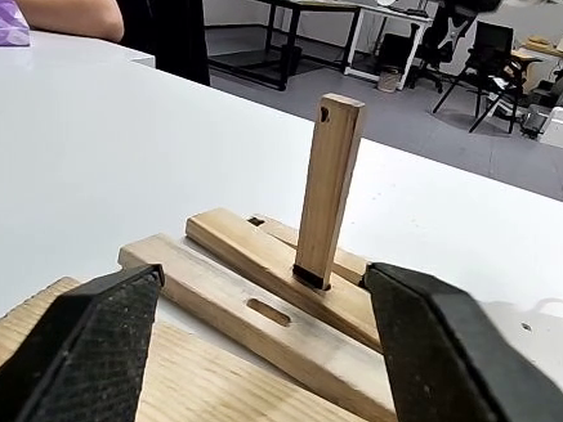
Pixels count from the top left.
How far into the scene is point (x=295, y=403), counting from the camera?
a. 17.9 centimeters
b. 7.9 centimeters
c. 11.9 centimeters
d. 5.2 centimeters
a
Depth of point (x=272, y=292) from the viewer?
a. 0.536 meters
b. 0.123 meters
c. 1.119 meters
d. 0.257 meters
d
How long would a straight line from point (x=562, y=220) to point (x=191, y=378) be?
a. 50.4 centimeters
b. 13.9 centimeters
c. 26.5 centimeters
a
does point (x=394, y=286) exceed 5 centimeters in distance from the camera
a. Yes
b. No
a
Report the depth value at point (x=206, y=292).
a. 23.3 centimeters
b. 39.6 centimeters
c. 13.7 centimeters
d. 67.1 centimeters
a
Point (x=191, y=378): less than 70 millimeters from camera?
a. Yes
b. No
b
